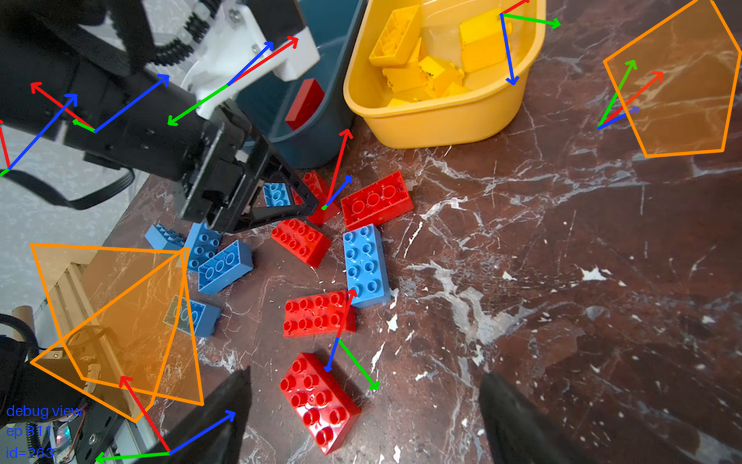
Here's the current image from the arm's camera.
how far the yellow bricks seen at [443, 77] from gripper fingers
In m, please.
0.263 m
